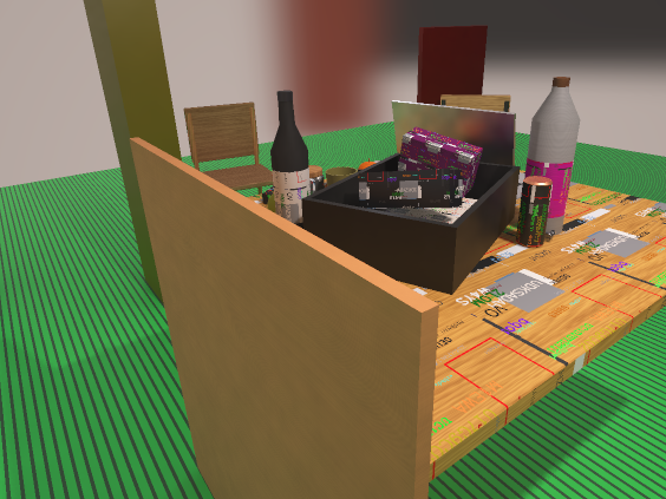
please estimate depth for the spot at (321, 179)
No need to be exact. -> In this image, the depth of the spot at (321, 179) is roughly 111 cm.
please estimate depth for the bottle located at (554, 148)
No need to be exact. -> In this image, the depth of the bottle located at (554, 148) is roughly 90 cm.
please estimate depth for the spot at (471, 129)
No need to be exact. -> In this image, the depth of the spot at (471, 129) is roughly 113 cm.
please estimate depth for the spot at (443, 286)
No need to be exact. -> In this image, the depth of the spot at (443, 286) is roughly 78 cm.
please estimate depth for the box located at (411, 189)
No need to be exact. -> In this image, the depth of the box located at (411, 189) is roughly 88 cm.
